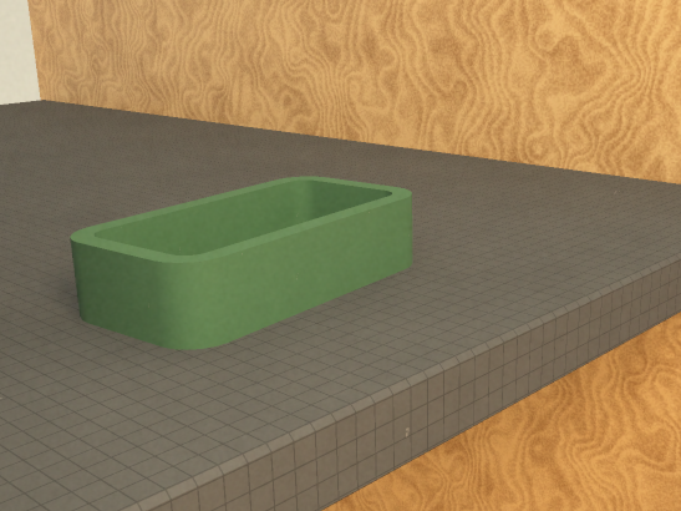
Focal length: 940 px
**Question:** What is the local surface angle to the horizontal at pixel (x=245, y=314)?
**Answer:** Approx. 90°

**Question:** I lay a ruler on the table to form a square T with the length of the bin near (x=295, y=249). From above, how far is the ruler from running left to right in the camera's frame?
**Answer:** Approx. 40°

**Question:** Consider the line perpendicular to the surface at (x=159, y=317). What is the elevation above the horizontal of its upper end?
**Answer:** Approx. 0°

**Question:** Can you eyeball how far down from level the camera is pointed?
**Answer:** Approx. 16°

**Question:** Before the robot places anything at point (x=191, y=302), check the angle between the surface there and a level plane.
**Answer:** Approx. 90°

